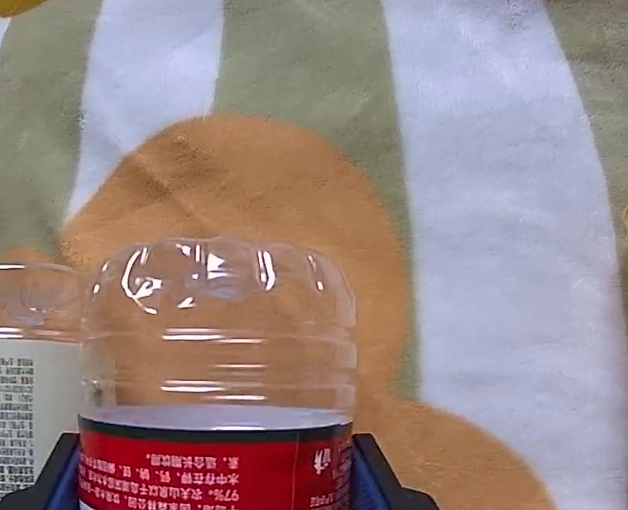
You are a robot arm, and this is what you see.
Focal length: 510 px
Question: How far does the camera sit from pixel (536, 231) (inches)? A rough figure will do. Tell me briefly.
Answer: 6 in, roughly.

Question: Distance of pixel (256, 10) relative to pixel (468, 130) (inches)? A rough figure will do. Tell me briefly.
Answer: Just about 4 in.

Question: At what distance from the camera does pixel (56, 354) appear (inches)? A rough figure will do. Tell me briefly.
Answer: It's about 5 in away.

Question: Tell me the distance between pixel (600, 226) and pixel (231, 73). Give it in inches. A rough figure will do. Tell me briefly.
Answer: It's about 6 in.

